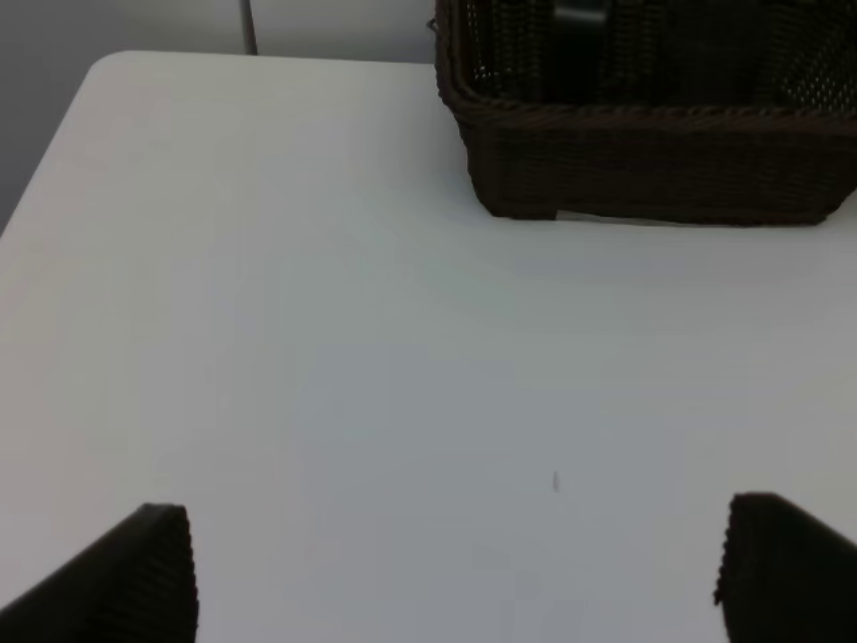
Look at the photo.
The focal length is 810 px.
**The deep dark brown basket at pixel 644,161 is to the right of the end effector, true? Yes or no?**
Yes

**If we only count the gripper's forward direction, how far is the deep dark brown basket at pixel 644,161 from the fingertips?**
38.2 cm

